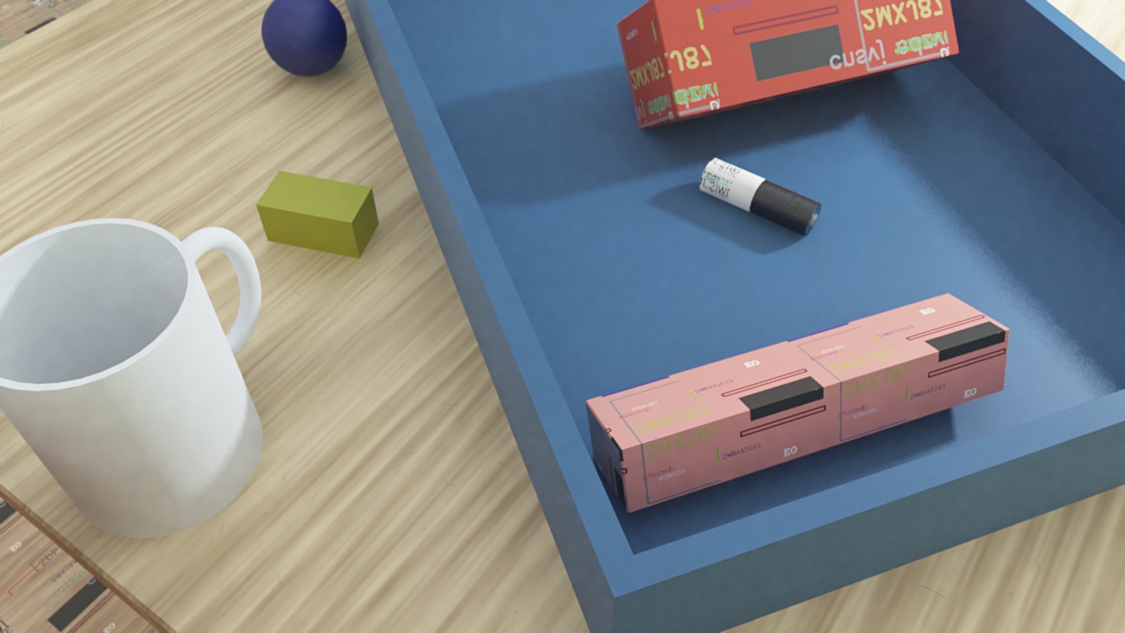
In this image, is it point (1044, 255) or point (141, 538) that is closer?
point (141, 538)

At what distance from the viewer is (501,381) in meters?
0.463

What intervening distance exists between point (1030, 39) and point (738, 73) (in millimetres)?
196

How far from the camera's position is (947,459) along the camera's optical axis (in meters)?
0.377

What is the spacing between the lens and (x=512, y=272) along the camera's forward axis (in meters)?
0.541

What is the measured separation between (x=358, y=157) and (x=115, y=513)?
0.277 m

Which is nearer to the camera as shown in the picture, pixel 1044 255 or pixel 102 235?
pixel 102 235

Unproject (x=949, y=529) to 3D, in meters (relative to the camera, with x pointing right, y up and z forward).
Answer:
(0.168, -0.093, 0.414)

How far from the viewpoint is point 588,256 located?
1.801 feet

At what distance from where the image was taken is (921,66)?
2.200 feet

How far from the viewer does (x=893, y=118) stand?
0.632 metres

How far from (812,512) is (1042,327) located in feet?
0.772

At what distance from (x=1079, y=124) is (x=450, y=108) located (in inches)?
15.54

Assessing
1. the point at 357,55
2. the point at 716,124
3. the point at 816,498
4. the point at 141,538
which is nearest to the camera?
the point at 816,498

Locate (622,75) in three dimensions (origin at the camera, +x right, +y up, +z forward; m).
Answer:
(0.042, 0.167, 0.662)

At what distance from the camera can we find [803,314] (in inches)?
20.51

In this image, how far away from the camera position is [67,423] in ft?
1.199
